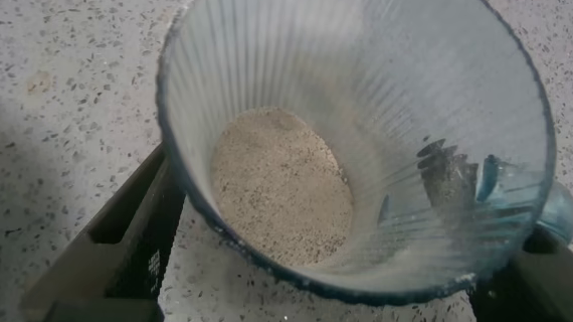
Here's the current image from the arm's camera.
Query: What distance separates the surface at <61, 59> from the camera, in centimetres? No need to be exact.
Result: 17 centimetres
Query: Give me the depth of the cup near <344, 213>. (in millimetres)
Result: 168 millimetres
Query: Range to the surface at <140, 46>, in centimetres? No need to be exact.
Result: 18 centimetres
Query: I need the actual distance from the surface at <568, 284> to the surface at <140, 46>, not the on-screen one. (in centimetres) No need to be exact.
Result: 20 centimetres
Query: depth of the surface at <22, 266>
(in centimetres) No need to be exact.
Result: 14 centimetres
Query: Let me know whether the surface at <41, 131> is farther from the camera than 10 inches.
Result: No
